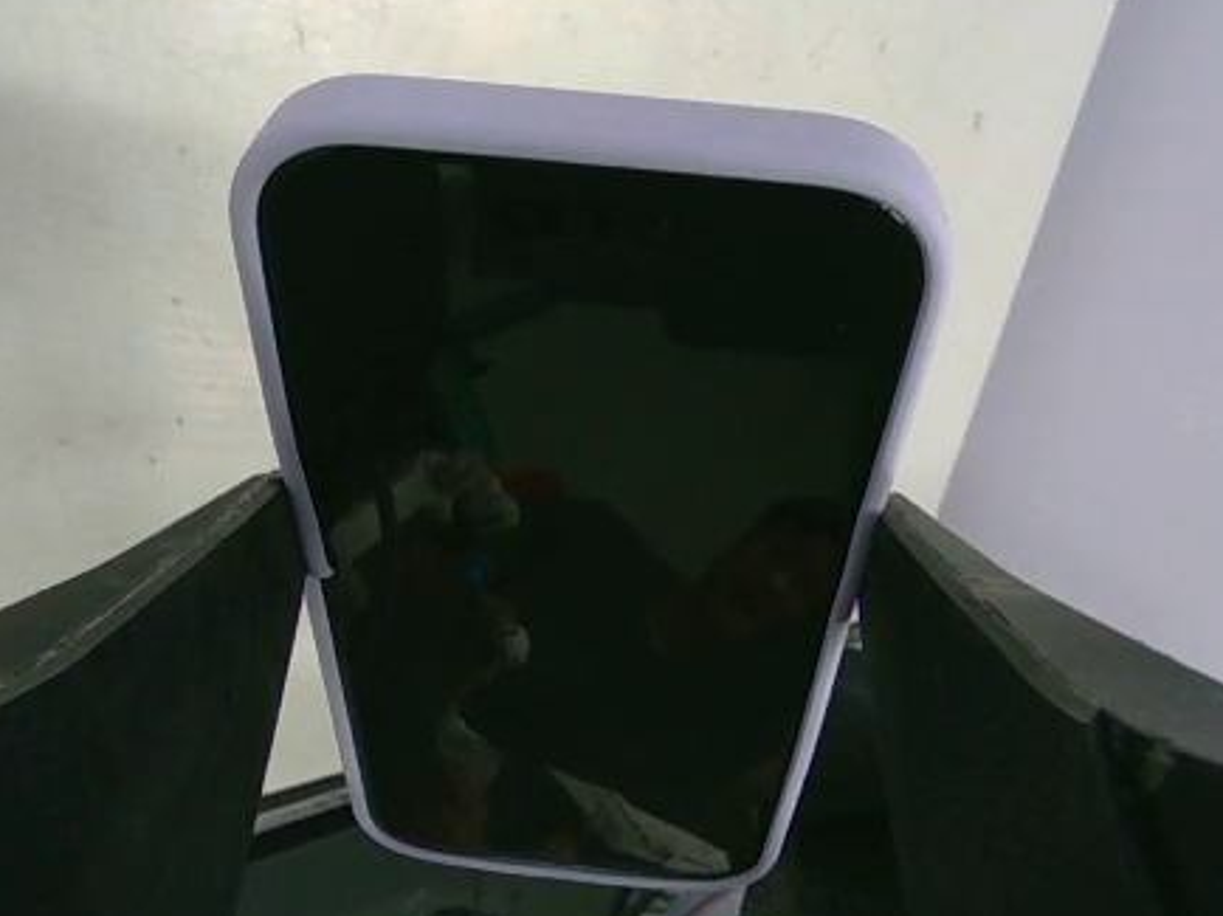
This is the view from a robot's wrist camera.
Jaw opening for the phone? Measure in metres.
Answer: 0.074 meters, roughly.
